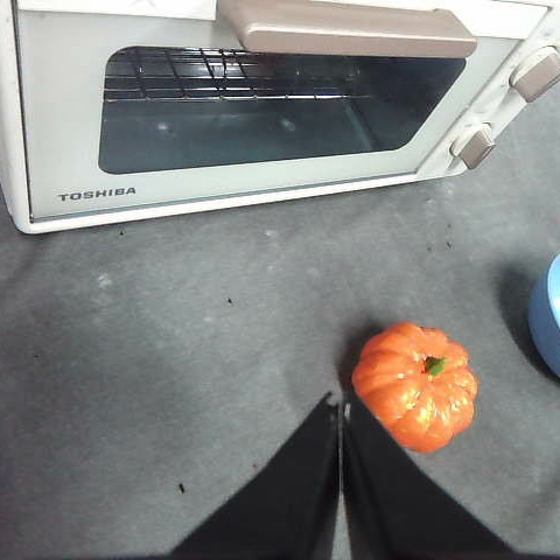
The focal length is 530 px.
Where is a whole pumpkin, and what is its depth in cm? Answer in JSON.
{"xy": [414, 379], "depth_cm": 33.1}
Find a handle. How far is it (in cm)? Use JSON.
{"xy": [268, 26], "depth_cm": 21.8}
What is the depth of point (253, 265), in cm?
38.9
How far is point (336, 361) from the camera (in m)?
0.378
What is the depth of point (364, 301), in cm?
41.5
